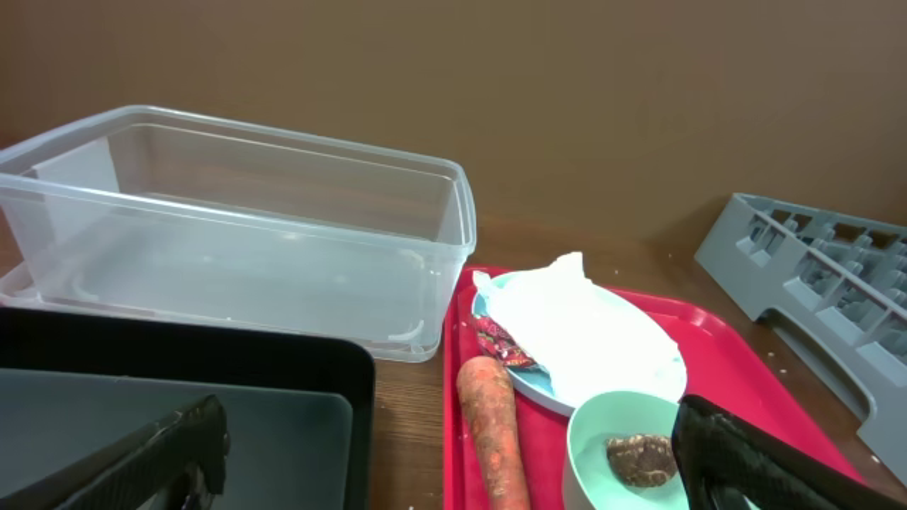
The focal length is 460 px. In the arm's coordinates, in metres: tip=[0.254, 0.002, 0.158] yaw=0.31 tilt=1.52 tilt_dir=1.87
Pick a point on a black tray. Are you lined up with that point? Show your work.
Black tray: at (128, 354)
Where the gripper would land if lowered vertically: below the picture
Offset right in the picture ≈ -0.174 m
Offset up in the picture ≈ 0.150 m
Picture right, in the arm's axes = (cos(yaw), sin(yaw)) = (cos(0.31), sin(0.31)) = (0.952, 0.305)
Picture up, in the arm's axes = (-sin(yaw), cos(yaw)) = (-0.305, 0.952)
Move = offset right × picture right + offset up × picture up = -0.174 × (0.952, 0.305) + 0.150 × (-0.305, 0.952) = (-0.211, 0.090) m
Target = tip + move = (0.254, 0.002) + (-0.211, 0.090) = (0.043, 0.092) m
Distance to move = √((-0.211)² + 0.090²) = 0.229 m
Lined up (within 0.02 m)? 0.229 ≥ 0.02, so no
